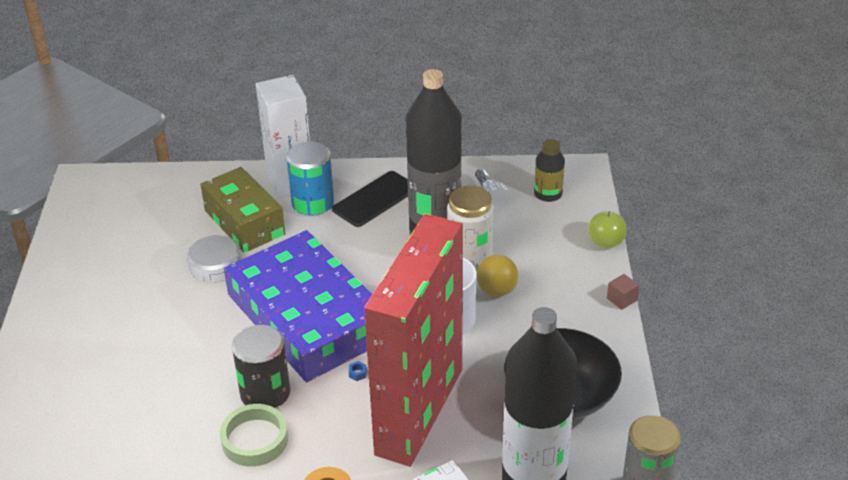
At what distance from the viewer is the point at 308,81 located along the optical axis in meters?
3.62

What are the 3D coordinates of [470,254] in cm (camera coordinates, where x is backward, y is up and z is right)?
(-198.7, -2.3, 7.4)

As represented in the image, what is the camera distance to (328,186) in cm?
210.7

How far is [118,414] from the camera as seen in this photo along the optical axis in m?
1.80

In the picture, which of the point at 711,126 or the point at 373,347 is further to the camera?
the point at 711,126

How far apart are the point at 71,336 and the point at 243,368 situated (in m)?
0.34

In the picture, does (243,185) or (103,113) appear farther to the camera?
(103,113)

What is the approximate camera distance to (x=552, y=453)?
1601 millimetres

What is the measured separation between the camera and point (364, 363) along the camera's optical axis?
1868mm

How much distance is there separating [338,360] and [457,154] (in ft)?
1.24

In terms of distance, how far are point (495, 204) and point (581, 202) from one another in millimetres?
152

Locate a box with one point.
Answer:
(281, 126)

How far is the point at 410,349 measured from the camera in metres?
1.58

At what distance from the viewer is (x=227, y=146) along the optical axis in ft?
11.12

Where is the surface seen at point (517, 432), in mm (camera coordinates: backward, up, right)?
(-1586, -246, 119)

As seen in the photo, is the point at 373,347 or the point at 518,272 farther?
the point at 518,272

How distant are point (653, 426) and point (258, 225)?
0.77 m

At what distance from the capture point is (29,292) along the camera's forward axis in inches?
78.70
